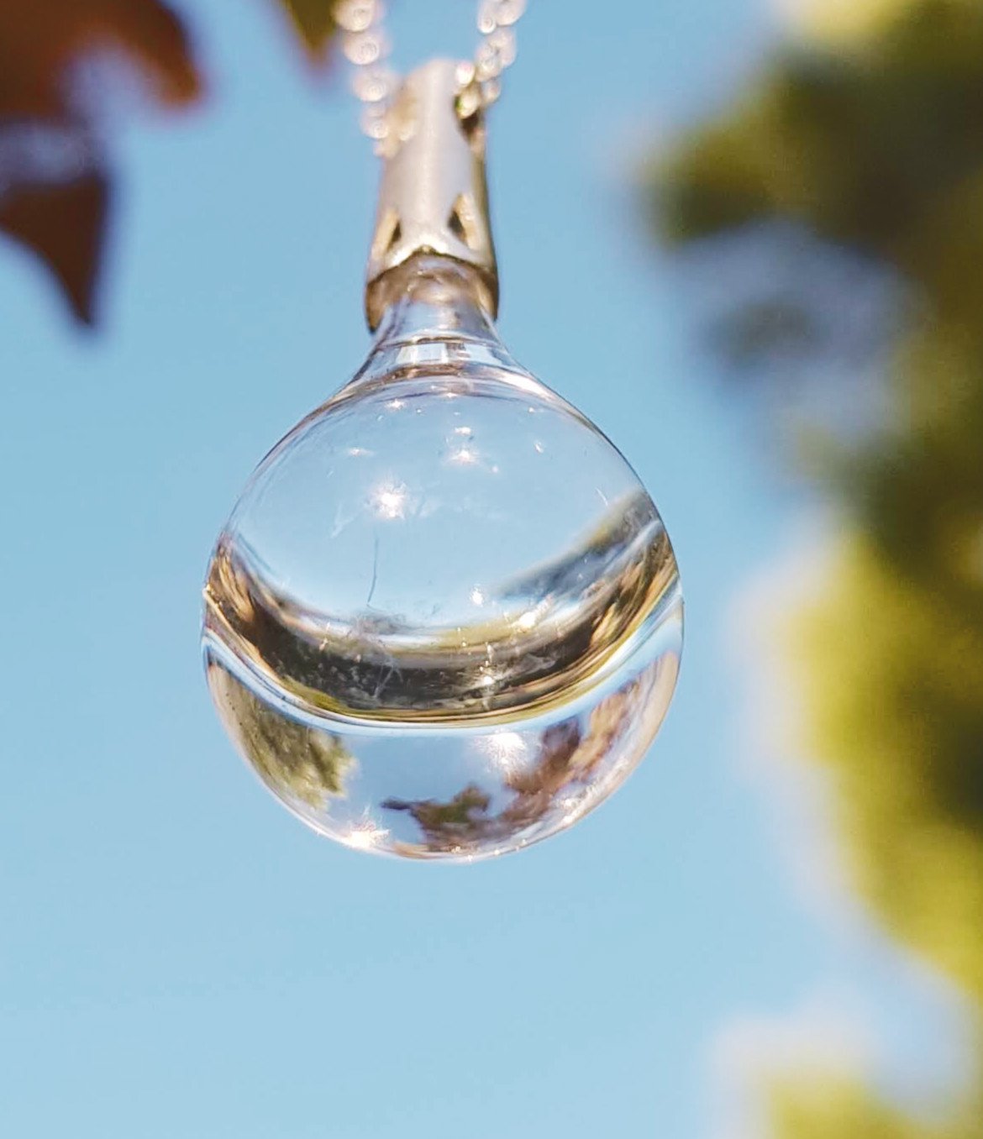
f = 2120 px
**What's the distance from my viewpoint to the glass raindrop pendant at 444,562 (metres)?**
0.06 metres

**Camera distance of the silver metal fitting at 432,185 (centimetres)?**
8 centimetres

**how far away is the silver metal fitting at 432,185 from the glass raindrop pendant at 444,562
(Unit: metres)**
0.02 metres

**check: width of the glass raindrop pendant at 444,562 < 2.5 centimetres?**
yes

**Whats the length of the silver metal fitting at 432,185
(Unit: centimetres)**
1 centimetre

